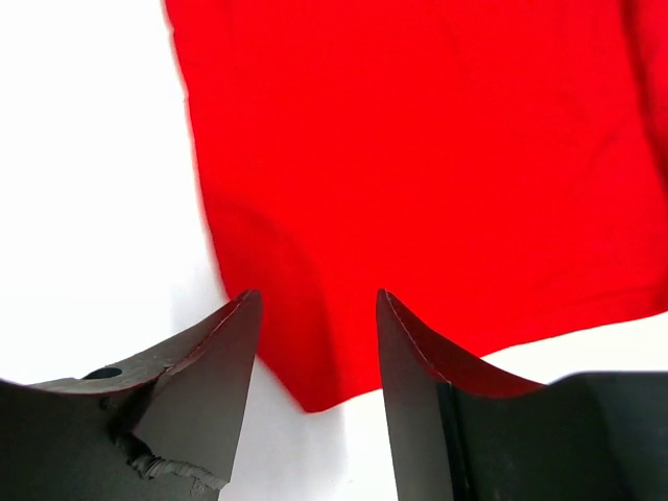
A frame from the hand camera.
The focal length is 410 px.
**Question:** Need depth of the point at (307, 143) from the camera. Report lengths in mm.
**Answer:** 243 mm

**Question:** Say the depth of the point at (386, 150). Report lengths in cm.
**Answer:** 24.5 cm

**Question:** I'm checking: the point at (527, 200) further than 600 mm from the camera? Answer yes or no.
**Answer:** no

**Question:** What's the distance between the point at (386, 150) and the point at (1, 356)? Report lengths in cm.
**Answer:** 26.3 cm

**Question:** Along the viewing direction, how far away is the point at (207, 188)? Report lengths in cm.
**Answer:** 24.4 cm

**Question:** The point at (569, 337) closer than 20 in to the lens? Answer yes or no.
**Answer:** yes

